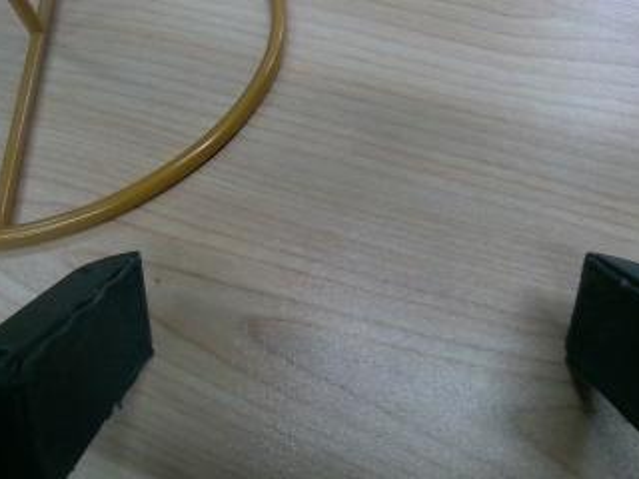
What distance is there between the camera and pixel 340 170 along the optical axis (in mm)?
135

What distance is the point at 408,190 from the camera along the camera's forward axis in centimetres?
13.1

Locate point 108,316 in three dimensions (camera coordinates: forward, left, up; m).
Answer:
(0.077, 0.037, -0.014)

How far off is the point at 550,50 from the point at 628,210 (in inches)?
2.58

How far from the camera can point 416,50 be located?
15.6 centimetres

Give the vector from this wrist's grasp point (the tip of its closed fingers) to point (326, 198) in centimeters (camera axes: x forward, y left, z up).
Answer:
(1.9, 0.7, 1.9)

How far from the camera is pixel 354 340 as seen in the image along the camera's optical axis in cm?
11.3

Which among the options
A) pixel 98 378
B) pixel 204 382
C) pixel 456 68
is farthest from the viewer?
pixel 456 68

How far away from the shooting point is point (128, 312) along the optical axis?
0.273 feet

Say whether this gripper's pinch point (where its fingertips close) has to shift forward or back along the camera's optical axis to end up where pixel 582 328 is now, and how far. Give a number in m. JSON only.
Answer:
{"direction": "back", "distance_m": 0.028}

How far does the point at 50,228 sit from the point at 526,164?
14.5cm

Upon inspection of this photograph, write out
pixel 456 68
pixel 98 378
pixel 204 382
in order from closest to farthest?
1. pixel 98 378
2. pixel 204 382
3. pixel 456 68

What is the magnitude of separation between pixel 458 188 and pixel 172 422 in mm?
102

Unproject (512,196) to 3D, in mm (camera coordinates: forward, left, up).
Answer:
(130, -58, 13)

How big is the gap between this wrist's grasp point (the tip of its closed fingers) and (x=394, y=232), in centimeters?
2.1

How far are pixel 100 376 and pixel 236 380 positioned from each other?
4.1 centimetres

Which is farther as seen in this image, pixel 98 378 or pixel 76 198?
pixel 76 198

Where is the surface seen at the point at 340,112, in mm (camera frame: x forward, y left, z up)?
(145, -7, 42)

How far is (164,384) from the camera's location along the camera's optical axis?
0.341 feet

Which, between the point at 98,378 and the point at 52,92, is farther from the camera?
the point at 52,92

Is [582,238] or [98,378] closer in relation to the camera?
[98,378]

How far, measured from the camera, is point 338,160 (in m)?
0.137

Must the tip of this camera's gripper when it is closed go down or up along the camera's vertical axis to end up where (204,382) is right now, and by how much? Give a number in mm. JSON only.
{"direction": "down", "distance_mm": 30}

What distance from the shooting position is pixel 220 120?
140mm

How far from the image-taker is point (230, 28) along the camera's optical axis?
16.5 cm

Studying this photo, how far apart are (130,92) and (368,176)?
0.089 m

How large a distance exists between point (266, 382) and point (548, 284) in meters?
0.080
